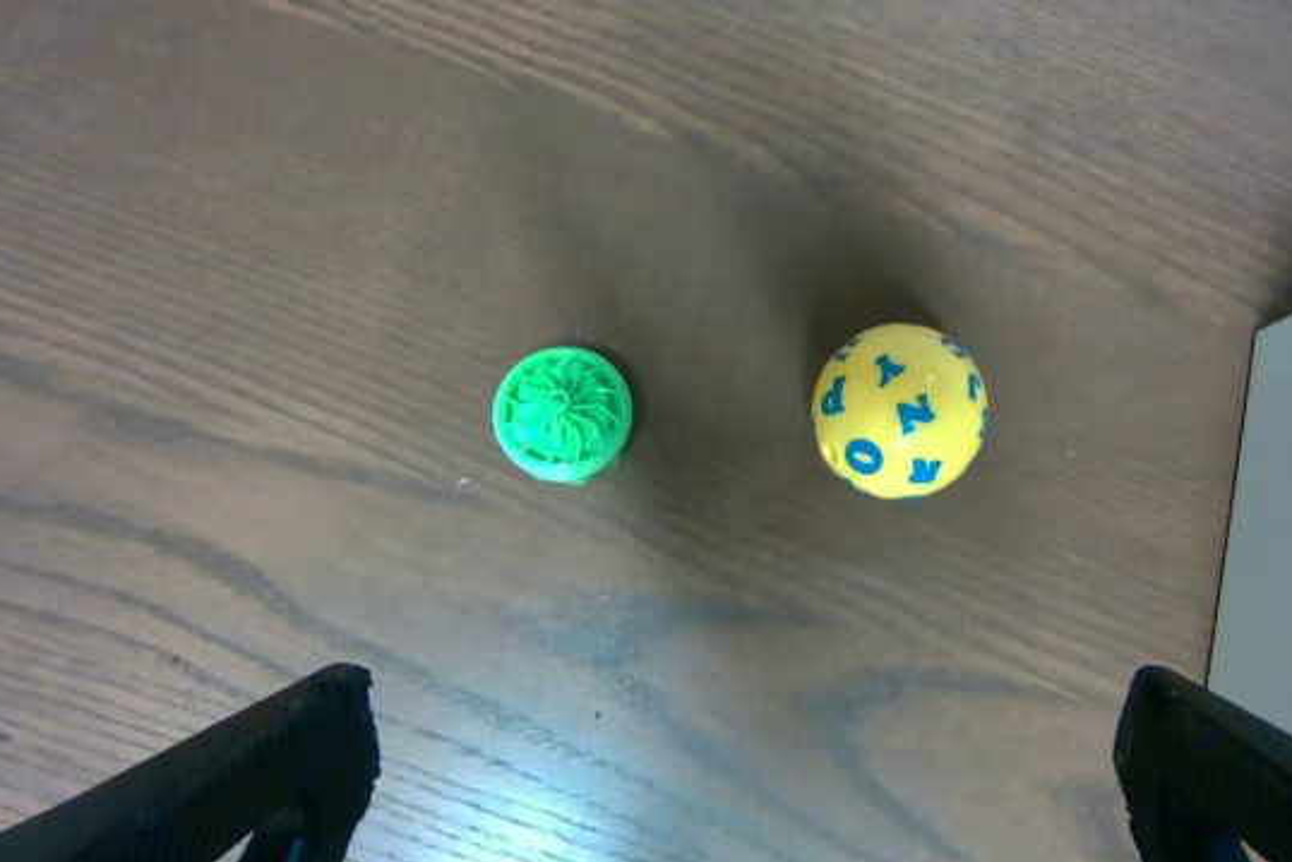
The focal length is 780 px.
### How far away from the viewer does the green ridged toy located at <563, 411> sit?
0.290 m.

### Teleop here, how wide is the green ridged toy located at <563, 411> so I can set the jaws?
roughly 0.051 m

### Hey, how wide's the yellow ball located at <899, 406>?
About 0.062 m, judging by the image.

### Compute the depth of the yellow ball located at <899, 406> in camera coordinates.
Roughly 0.265 m.

